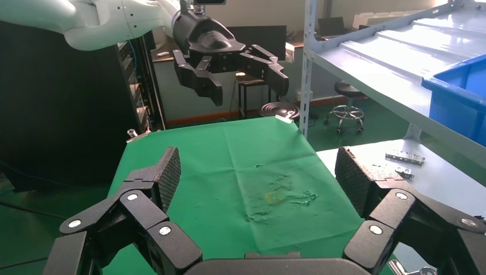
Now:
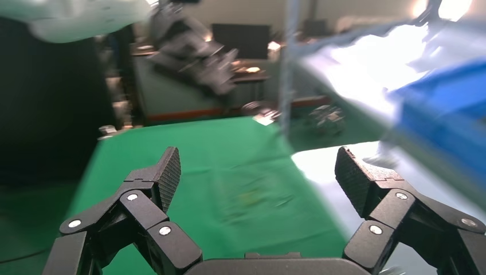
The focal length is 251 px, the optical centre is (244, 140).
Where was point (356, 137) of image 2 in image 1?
[377, 136]
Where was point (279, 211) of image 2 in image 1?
[305, 209]
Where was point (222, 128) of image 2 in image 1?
[242, 129]
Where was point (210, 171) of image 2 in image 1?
[232, 171]
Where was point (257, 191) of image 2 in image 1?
[280, 189]
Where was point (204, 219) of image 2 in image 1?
[229, 218]
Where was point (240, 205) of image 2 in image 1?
[264, 204]
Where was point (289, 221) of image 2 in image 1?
[315, 219]
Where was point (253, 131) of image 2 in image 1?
[275, 130]
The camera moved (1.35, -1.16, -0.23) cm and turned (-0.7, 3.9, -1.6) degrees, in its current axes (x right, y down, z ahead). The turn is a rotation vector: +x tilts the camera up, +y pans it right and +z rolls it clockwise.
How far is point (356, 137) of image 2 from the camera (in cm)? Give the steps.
Same point in image 1: (377, 136)
Lens distortion: small
With the camera's turn undone = (377, 136) rotated by (0.7, -3.9, 1.6) degrees = (356, 136)
Parallax in y = 136 - 137 = -1 px, too small to triangulate
Depth ≈ 259.5 cm
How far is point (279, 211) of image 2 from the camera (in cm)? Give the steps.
Same point in image 1: (305, 209)
Lens distortion: small
With the camera's turn undone = (305, 209) rotated by (0.7, -3.9, 1.6) degrees = (285, 206)
Parallax in x = 285 - 279 = 6 px, too small to triangulate
Depth ≈ 63.2 cm
